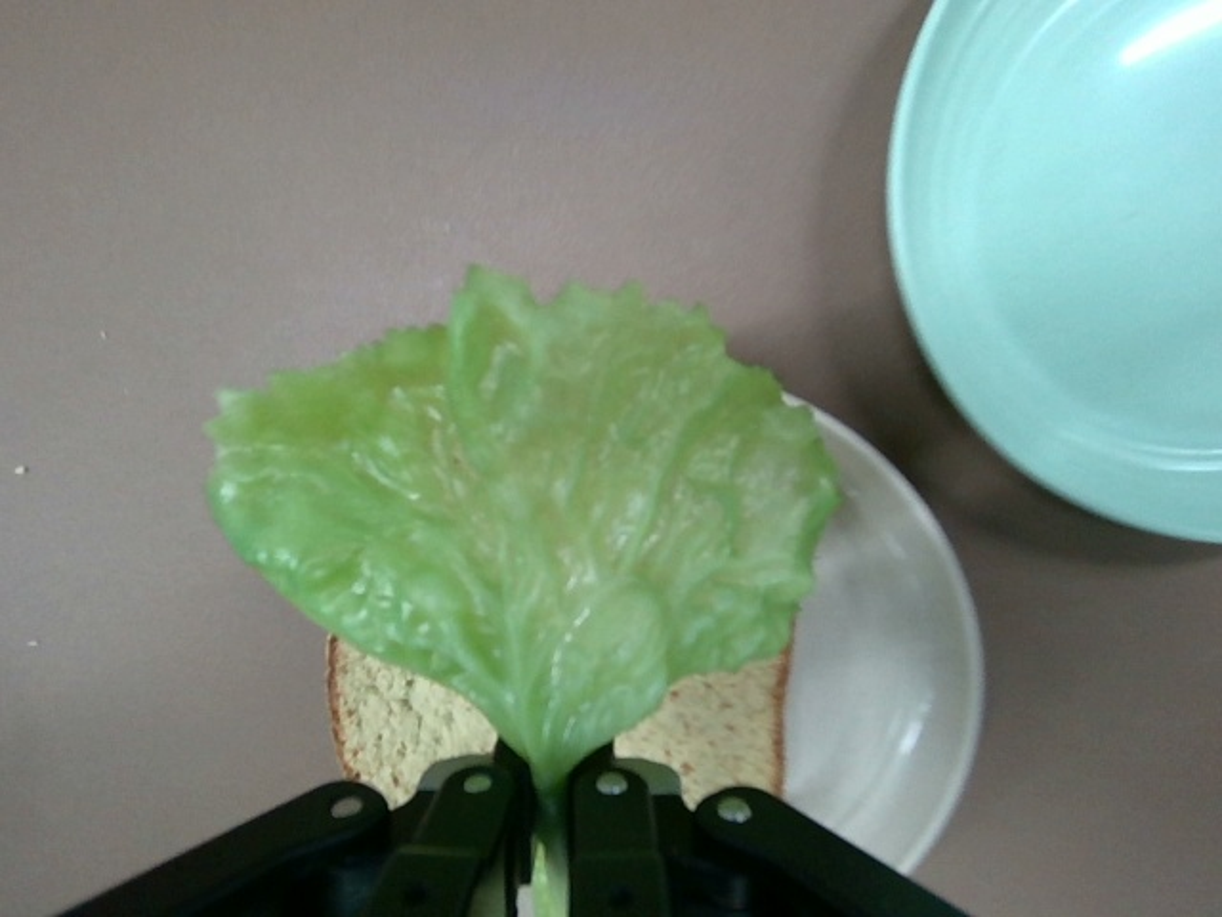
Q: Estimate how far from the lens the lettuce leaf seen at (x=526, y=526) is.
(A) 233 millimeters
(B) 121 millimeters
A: (B)
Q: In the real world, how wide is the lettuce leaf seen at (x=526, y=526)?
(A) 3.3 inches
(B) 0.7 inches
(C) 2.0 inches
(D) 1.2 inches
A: (A)
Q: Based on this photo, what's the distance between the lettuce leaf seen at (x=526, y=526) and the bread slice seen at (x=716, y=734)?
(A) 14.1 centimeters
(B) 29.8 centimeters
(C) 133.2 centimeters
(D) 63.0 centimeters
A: (A)
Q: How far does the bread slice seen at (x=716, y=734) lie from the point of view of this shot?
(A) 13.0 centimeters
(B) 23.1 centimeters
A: (B)
